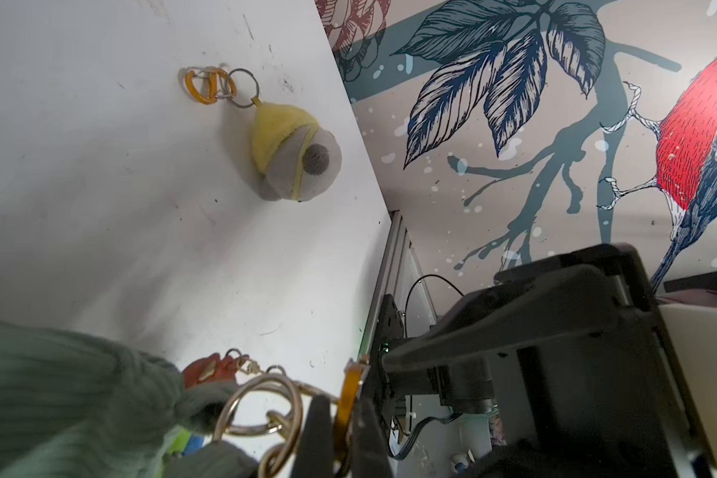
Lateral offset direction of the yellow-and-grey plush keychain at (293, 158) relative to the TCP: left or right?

left

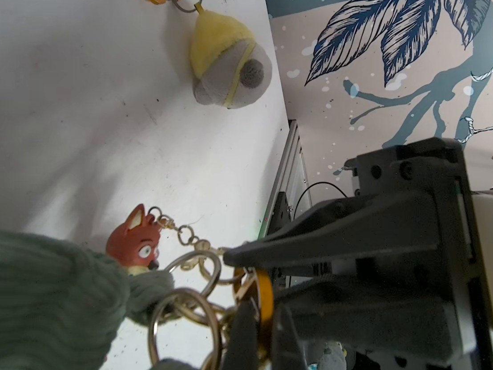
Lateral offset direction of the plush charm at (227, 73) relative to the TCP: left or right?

left

